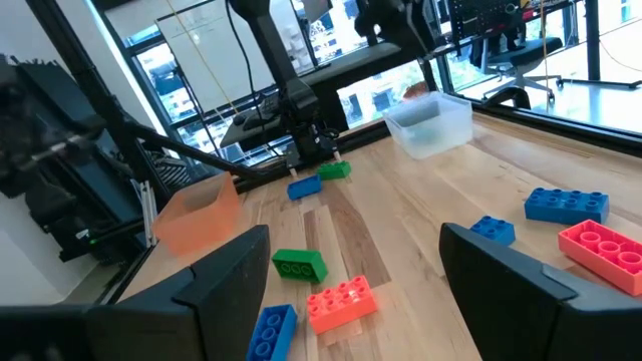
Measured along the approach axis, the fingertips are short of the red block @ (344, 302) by 15.4cm.
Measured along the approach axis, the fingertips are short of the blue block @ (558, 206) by 20.0cm.
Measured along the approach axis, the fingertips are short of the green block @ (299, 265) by 22.8cm.
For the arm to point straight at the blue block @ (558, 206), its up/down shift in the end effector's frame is 8.1cm down.
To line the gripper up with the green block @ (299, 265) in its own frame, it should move 4.4cm to the left and 17.1cm down.
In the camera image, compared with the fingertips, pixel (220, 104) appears higher.
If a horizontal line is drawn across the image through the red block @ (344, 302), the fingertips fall above it.
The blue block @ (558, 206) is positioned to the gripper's right.
